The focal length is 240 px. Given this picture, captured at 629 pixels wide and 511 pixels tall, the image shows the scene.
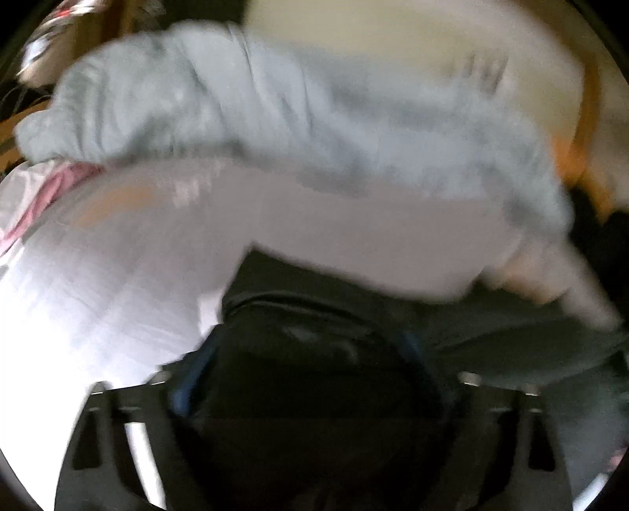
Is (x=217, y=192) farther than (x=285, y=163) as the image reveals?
No

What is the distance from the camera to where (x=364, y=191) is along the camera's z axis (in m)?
0.331

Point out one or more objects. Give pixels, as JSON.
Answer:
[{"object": "pink cloth", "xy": [51, 184]}, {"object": "jacket", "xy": [314, 353]}]

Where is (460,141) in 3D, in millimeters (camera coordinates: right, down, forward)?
(290, -238, 366)

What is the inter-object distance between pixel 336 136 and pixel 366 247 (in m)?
0.181

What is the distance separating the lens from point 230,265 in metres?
0.198

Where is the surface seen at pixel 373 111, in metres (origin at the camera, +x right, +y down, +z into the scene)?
(0.110, -0.277, 0.369)

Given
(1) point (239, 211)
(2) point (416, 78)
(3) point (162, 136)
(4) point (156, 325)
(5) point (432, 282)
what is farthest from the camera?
(3) point (162, 136)

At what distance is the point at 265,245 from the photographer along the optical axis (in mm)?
224

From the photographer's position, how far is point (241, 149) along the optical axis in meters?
0.411

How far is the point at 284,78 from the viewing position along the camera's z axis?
10.93 inches

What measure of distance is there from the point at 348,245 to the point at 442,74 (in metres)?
0.443

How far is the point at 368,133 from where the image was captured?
1.016 feet

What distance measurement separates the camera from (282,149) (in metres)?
0.342

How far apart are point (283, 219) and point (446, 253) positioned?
18.7cm

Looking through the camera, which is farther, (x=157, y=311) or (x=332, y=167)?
(x=332, y=167)

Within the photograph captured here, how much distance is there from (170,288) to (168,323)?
0.034 metres

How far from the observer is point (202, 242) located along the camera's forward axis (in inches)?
8.45
